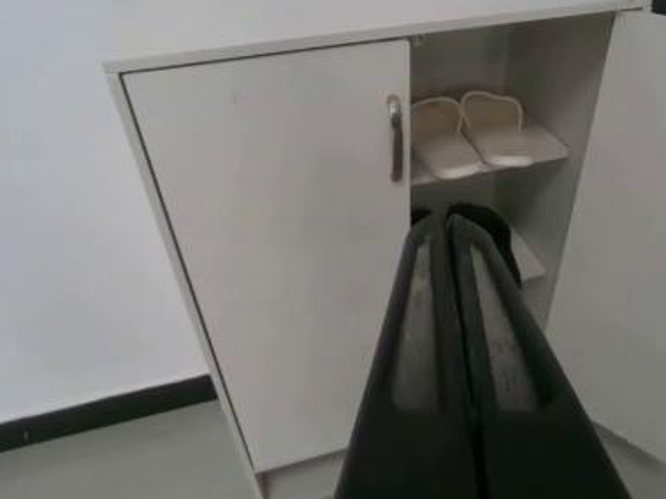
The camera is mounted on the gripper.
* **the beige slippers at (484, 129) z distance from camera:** 74.1cm
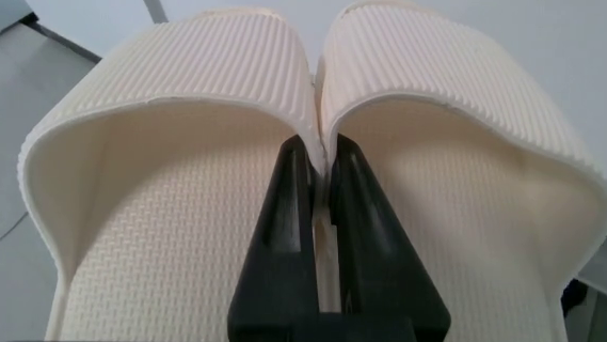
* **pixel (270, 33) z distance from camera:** 17.4cm
